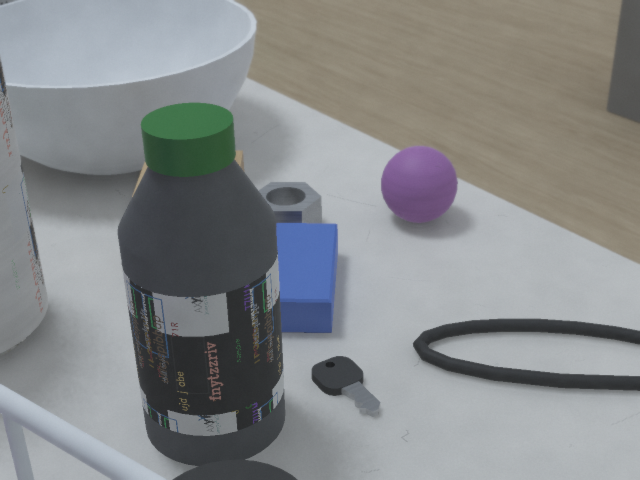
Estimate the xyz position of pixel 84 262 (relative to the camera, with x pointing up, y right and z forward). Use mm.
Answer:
(-11, -117, 479)

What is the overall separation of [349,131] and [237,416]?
0.983ft

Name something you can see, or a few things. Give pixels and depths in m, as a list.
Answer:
- block (307,275): 0.431 m
- bottle (203,292): 0.315 m

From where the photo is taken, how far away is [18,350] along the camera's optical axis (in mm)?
417

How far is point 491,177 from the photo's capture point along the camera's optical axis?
1.933 m

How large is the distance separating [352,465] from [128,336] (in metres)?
0.127

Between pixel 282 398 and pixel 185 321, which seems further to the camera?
pixel 282 398

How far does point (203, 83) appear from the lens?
51.2 cm

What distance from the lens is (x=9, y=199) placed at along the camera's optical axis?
0.388 meters

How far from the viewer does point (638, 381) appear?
382 millimetres

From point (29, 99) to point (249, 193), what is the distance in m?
0.214

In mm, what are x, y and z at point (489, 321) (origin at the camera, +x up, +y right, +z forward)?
(-35, 74, 419)

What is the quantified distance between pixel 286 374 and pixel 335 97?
6.418 feet

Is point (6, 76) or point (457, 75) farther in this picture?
point (457, 75)

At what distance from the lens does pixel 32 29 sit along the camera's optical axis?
62.1 centimetres

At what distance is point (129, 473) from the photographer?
8.12 inches

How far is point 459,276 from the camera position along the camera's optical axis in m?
0.461

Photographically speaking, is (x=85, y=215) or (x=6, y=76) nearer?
(x=85, y=215)
